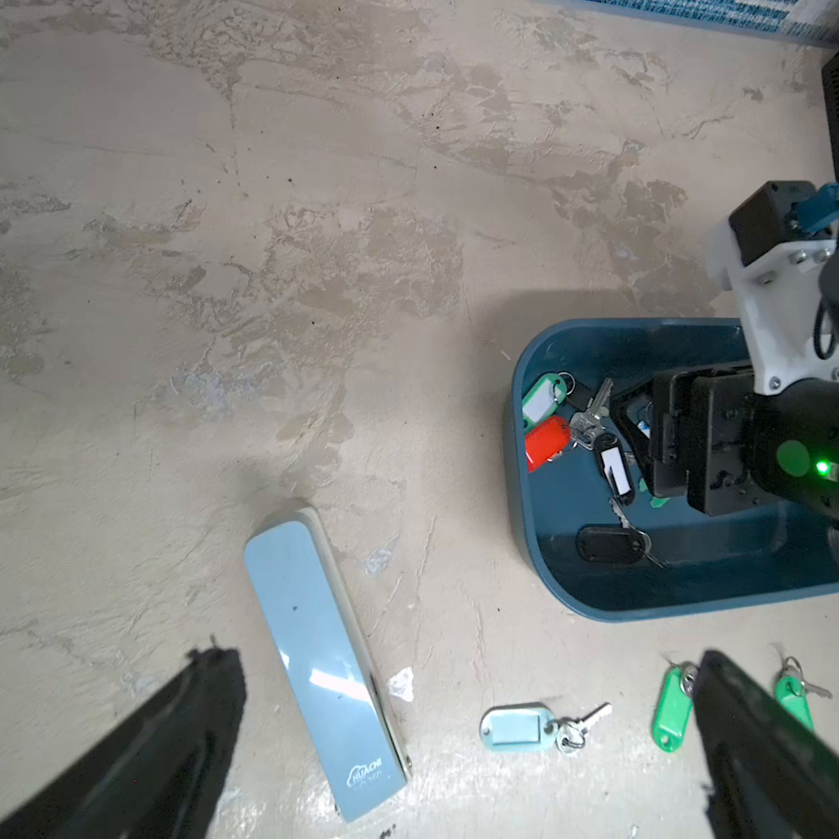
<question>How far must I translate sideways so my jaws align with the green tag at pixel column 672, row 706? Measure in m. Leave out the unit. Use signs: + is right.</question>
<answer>0.134</answer>
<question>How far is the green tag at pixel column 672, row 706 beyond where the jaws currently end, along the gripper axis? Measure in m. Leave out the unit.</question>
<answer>0.129</answer>
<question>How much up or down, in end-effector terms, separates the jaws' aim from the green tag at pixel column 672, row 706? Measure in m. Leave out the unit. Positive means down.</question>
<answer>0.215</answer>
